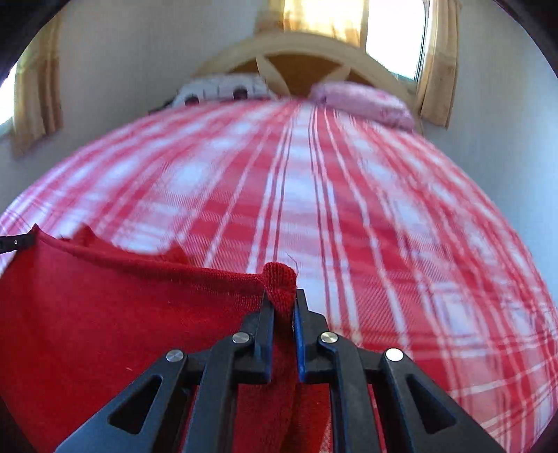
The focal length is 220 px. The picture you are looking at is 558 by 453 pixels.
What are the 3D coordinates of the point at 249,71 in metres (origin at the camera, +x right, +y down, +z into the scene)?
(-0.225, -1.240, 1.203)

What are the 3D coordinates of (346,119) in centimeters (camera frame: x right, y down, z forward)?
(27.9, -51.2, 77.9)

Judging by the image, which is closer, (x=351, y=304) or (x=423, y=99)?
(x=351, y=304)

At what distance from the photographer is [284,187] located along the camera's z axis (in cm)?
29.1

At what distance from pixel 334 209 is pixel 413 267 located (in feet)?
0.394

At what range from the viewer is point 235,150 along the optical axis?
390 mm

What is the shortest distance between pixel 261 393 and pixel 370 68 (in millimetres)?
1703

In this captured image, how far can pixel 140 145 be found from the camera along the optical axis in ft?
1.384

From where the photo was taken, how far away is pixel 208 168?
32.0 cm

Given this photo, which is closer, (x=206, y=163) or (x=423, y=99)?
(x=206, y=163)

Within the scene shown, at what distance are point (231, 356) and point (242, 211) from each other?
0.645ft

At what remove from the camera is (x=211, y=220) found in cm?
22.8

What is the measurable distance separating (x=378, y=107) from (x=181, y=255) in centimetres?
117.0

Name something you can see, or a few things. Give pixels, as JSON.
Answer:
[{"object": "arched wooden headboard", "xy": [307, 45]}, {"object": "curtains", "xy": [437, 62]}, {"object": "walls", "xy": [139, 52]}]

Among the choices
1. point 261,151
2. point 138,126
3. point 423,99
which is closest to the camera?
point 261,151

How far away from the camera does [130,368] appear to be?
0.095 metres

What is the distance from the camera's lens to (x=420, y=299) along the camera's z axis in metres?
0.167

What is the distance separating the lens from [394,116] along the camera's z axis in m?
0.897
